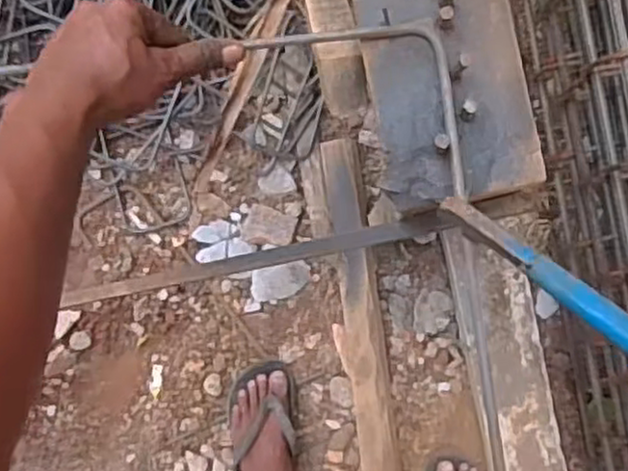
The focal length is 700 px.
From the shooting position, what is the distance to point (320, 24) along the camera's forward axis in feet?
2.025

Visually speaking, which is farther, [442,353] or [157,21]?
[442,353]

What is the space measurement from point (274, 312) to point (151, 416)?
28.0 cm

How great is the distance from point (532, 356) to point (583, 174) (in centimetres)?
37.6

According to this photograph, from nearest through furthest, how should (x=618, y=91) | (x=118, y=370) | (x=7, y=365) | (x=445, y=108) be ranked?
1. (x=7, y=365)
2. (x=445, y=108)
3. (x=618, y=91)
4. (x=118, y=370)

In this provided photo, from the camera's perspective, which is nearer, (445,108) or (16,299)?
(16,299)

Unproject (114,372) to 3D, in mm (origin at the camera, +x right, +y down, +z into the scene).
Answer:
(-350, 239, 1294)

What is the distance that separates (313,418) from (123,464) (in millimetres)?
337

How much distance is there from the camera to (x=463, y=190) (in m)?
0.511

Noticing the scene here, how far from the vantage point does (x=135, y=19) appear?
1.640ft

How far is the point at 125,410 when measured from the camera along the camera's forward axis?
129.1 cm

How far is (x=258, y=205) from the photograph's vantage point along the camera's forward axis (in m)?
1.313

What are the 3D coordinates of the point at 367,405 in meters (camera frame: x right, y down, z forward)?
(0.099, 0.303, 1.284)

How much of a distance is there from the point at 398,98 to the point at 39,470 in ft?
3.263

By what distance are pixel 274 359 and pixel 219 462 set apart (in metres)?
0.204

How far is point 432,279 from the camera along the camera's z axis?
1335 mm

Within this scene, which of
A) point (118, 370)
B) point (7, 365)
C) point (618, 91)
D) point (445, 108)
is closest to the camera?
point (7, 365)

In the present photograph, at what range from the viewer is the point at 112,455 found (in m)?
1.278

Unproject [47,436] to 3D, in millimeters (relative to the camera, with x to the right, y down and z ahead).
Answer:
(-446, 337, 1250)

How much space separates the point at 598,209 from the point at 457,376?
45.2cm

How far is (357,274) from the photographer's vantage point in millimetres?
1276

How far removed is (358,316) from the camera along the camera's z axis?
4.216 ft
